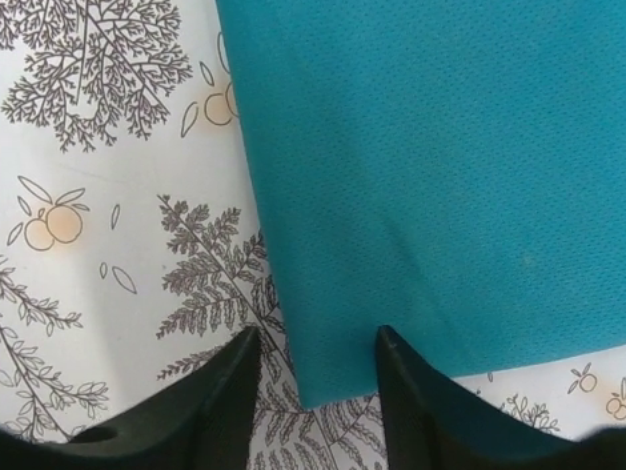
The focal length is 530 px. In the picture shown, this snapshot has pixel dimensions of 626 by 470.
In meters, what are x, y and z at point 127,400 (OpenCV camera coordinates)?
(-0.055, 0.049, 0.153)

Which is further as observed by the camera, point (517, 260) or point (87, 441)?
point (517, 260)

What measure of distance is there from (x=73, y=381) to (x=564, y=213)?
14.7cm

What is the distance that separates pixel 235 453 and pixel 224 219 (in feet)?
0.217

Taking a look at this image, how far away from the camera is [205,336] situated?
0.151 meters

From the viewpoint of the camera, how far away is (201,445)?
76 millimetres

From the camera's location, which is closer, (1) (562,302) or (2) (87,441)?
(2) (87,441)

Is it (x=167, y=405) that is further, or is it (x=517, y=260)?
(x=517, y=260)

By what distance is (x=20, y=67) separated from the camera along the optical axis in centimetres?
13.7

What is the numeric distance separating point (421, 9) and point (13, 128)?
10.9 centimetres

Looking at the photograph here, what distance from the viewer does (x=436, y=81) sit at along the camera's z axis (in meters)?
0.136

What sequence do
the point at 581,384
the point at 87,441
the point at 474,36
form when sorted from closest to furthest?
the point at 87,441 < the point at 474,36 < the point at 581,384

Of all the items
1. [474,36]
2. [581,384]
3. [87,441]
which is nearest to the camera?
[87,441]

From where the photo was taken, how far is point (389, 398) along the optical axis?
4.32 inches

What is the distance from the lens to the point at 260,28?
13.2cm

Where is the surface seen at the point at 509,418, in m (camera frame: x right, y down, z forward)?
(0.031, 0.029, 0.081)

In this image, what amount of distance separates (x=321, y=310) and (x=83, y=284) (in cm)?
6.7

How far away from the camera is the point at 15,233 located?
0.470 feet

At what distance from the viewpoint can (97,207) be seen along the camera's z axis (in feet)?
0.470

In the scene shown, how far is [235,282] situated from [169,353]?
0.029 meters

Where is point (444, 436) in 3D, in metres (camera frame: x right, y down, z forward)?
(0.018, 0.028, 0.071)

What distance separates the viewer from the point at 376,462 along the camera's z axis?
6.32 inches
